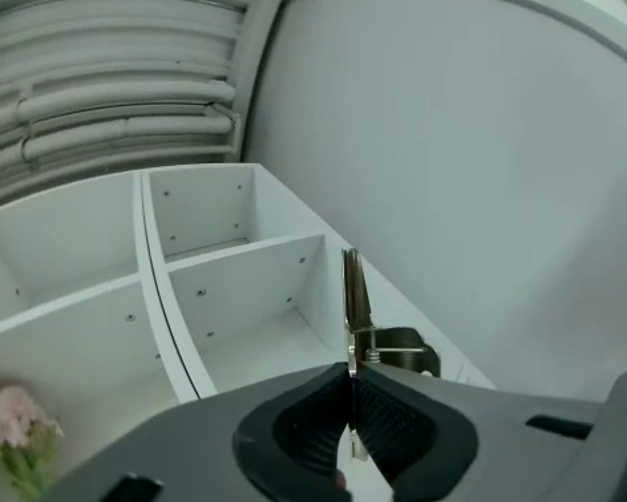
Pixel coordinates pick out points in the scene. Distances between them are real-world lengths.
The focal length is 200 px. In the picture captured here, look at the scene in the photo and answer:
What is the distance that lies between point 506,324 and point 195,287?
28.41 inches

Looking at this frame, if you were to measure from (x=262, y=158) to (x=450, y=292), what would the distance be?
116.5 centimetres

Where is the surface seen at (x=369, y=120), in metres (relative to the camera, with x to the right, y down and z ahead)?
(0.174, -0.437, 0.587)

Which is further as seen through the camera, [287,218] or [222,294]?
[287,218]

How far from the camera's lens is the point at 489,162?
36.0 cm

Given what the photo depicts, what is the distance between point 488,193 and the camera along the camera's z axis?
380 millimetres

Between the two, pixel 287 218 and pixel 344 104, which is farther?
pixel 344 104

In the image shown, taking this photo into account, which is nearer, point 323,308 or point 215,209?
point 323,308

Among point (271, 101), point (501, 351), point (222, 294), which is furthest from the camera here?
point (271, 101)

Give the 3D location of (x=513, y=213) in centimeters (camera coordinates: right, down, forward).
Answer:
(47.2, -10.2, 34.1)

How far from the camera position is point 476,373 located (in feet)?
0.695

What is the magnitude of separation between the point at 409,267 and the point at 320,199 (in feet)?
1.524

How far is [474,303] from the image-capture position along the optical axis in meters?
0.453

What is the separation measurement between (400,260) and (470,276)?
22.9 centimetres

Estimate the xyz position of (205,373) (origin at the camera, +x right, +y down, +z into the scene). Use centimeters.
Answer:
(-9.9, 10.6, 15.2)

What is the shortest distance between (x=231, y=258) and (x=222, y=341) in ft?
0.742

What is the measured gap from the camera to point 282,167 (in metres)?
1.014

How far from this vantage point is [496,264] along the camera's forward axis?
0.393 metres

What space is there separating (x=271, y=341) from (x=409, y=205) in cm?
53.3

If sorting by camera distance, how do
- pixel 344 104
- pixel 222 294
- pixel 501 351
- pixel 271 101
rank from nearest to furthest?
pixel 222 294 → pixel 501 351 → pixel 344 104 → pixel 271 101

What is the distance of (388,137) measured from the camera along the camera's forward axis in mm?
555

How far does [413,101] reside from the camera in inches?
18.25

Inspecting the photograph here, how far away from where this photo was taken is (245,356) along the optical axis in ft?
1.255
